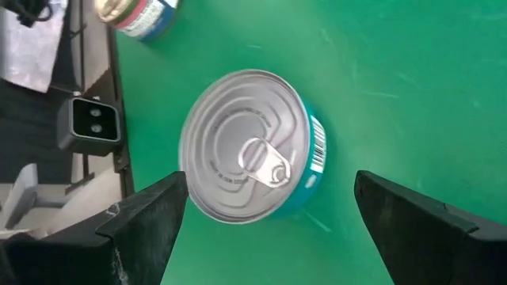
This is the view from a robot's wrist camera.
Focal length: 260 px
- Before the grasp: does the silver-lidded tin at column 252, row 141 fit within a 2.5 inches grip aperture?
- No
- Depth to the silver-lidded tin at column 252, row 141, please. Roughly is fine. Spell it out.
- Six inches
